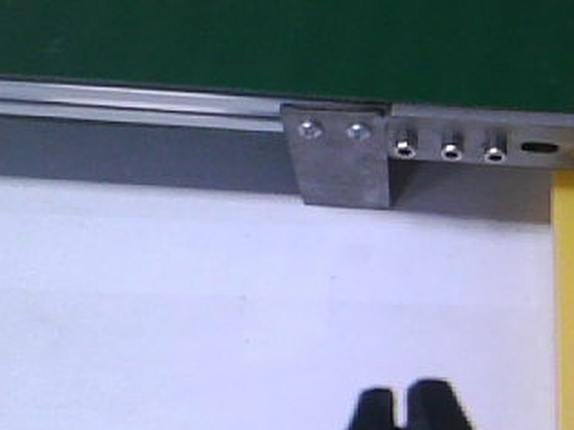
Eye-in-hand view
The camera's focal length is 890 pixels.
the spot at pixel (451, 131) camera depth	27.2 cm
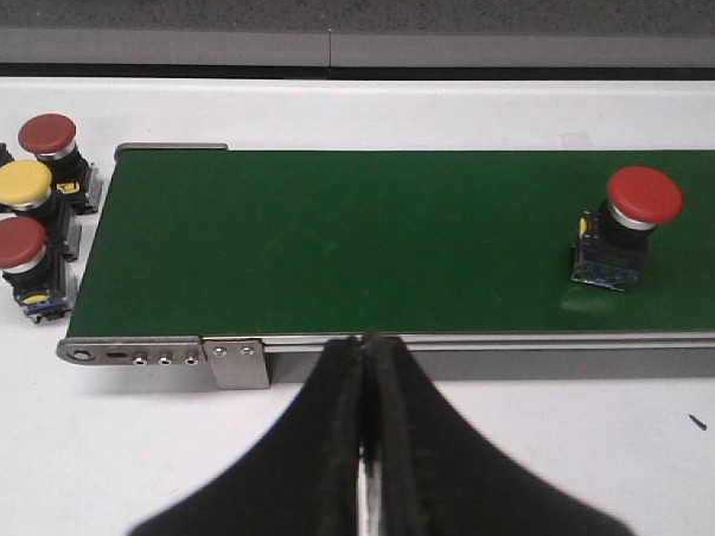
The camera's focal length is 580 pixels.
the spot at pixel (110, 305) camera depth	34.1 cm
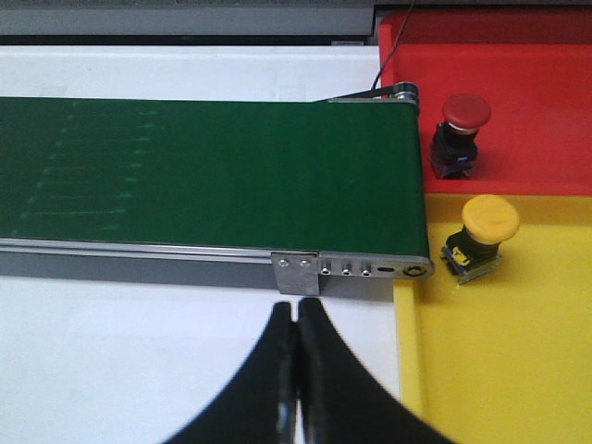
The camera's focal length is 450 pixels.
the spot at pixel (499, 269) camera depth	37.9 cm
